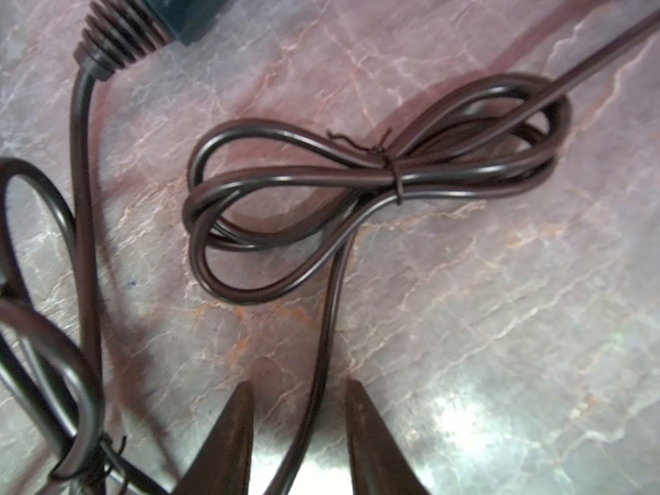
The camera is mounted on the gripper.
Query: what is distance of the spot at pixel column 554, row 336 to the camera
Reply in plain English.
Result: The camera's distance to the spot at pixel column 554, row 336 comes out to 10.3 cm.
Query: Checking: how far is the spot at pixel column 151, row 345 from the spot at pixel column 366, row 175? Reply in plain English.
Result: A string stretched from the spot at pixel column 151, row 345 to the spot at pixel column 366, row 175 would measure 9.4 cm.
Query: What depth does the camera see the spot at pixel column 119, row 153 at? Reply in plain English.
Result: From the viewpoint of this photo, the spot at pixel column 119, row 153 is 9.7 cm away.
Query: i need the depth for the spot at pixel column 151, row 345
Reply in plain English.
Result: The distance from the camera to the spot at pixel column 151, row 345 is 9.6 cm.
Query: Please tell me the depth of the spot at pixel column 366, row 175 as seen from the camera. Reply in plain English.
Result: Relative to the camera, the spot at pixel column 366, row 175 sits at a depth of 8.2 cm.
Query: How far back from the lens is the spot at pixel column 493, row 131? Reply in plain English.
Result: The distance from the camera to the spot at pixel column 493, row 131 is 9.2 cm.
